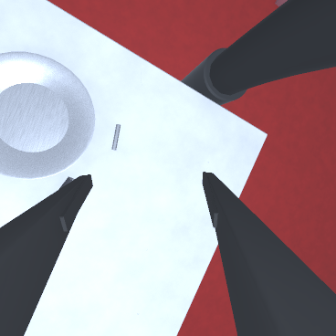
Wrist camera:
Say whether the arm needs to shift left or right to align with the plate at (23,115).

Left.

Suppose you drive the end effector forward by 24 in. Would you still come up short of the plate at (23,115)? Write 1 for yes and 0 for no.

0

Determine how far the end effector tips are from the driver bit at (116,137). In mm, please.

285 mm.

